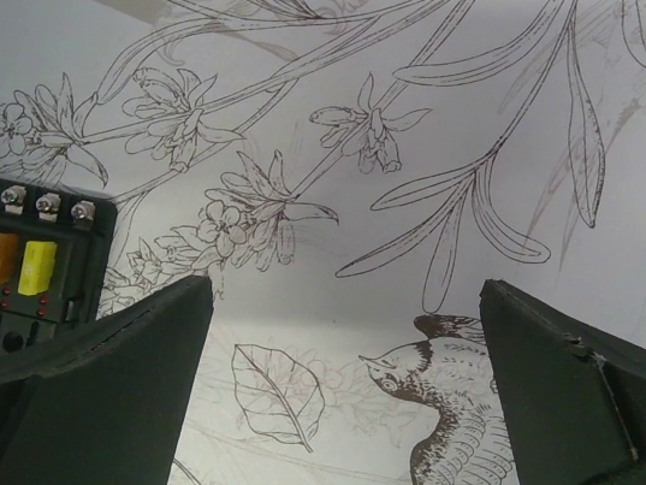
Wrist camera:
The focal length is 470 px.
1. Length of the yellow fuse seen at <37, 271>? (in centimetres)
1.9 centimetres
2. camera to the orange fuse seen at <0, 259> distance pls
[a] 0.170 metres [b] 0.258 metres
[a]
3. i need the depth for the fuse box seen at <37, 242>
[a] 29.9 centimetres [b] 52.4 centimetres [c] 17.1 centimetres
[c]
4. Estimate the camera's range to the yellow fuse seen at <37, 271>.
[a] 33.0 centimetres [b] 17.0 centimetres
[b]
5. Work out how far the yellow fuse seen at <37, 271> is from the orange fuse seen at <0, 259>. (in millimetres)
15 millimetres
